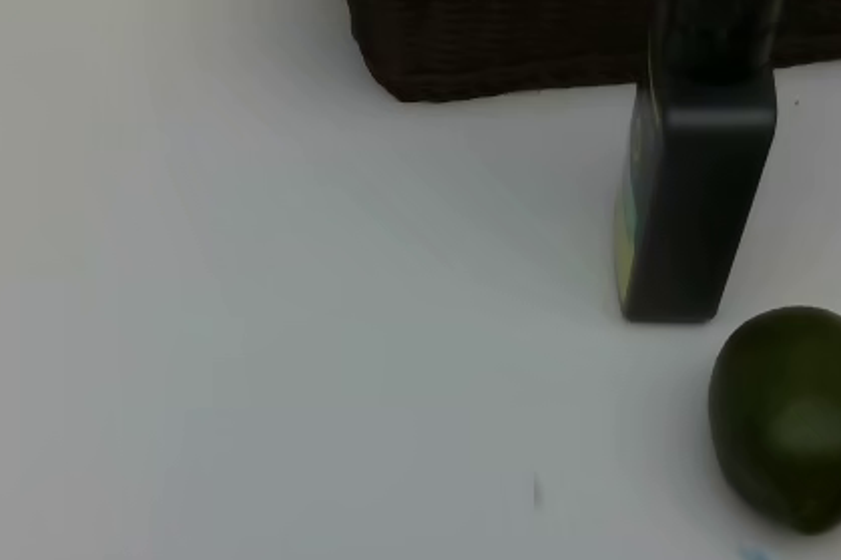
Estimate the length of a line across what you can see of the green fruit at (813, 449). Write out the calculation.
True size ~ 7.3 cm
Endpoints: (779, 309), (833, 527)
Size in the image = sqrt((833 - 779)**2 + (527 - 309)**2) = 225 px
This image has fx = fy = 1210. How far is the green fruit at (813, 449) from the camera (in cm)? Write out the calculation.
Distance from the camera = focal length * true size / size in the image = 1210 * 7.3 / 225 = 39.3 cm
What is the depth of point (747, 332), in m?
0.400
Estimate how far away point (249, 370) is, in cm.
44.2
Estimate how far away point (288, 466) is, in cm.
41.8
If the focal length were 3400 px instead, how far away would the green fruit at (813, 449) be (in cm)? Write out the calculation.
Distance from the camera = focal length * true size / size in the image = 3400 * 7.3 / 225 = 110.3 cm
